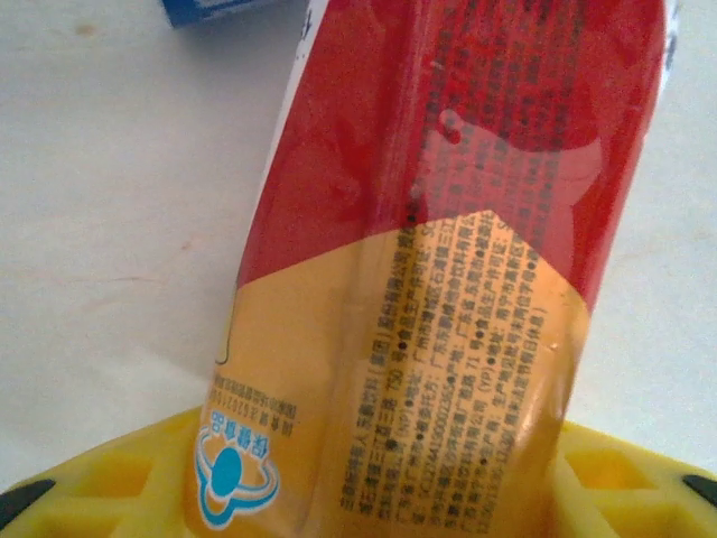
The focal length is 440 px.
Q: I want to know how far the point at (36, 210) is from the camera. I need it in millimeters. Roughly is fine.
A: 95 millimetres
Q: Figure out whether the point at (319, 360) or the point at (668, 408) is nearer the camera.
A: The point at (319, 360)
Q: For this image, determine the depth of the point at (292, 345). I need it in millimeters. Roughly is fine.
A: 63 millimetres
